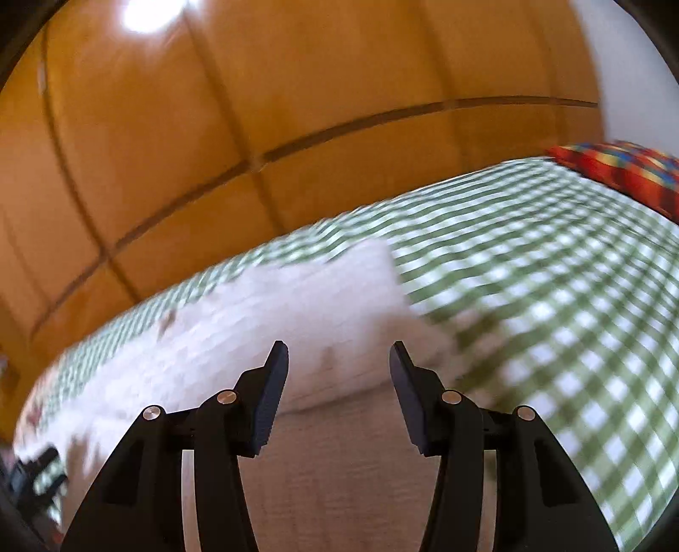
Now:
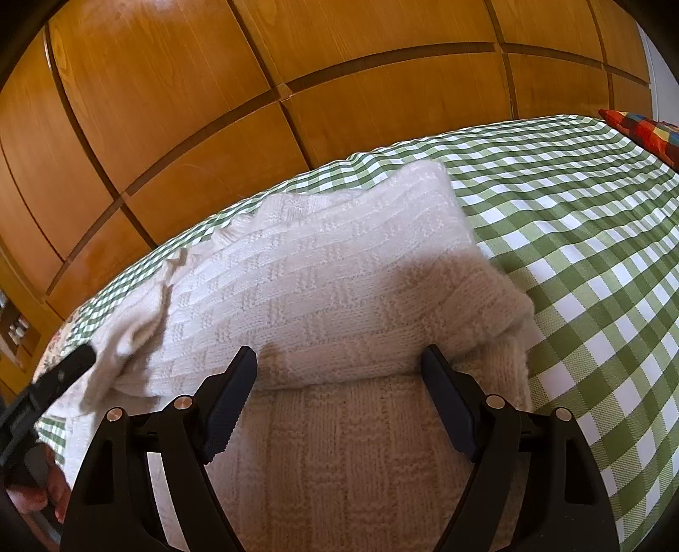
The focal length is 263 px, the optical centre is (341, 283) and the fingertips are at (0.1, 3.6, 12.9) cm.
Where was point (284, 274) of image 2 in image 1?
[264, 336]
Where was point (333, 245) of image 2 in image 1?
[301, 311]
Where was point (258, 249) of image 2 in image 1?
[243, 315]
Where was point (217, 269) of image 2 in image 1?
[209, 331]
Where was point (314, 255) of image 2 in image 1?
[287, 320]
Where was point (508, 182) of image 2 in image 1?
[447, 244]
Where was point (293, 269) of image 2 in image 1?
[271, 332]
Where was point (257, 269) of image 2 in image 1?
[243, 331]
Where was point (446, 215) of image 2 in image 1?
[385, 285]
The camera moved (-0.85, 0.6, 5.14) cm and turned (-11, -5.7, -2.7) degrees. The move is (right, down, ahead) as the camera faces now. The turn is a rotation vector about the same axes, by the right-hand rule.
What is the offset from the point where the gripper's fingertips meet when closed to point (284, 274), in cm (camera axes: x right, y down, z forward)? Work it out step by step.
Same point in image 1: (264, 336)
Lens distortion: small
Corrected for the turn = (264, 336) rotated by (11, 5.7, 2.7) degrees = (292, 281)
Parallax in x = 292 - 284 = 8 px, too small to triangulate
Depth by eye ≈ 16.4 cm
Right of the camera ≈ -3.7 cm
Down from the camera ≈ -0.5 cm
Offset = (right, down, depth) - fingertips = (-3.7, -0.5, 16.4) - (0.1, 3.6, 12.9) = (-3.8, -4.1, 3.5) cm
Is that point where the fingertips would close? no
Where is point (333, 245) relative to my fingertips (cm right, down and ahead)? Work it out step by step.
Same point in image 1: (301, 311)
Lens distortion: too large to triangulate
Depth by eye ≈ 16.9 cm
Right of the camera = (x - centre x) × depth / focal length = (333 - 341) × 16.9 / 263 = -0.5 cm
Down from the camera = (y - centre y) × depth / focal length = (245 - 283) × 16.9 / 263 = -2.4 cm
Offset = (right, down, depth) - fingertips = (-0.5, -2.4, 16.9) - (0.1, 3.6, 12.9) = (-0.6, -6.0, 4.0) cm
Is that point where the fingertips would close? no
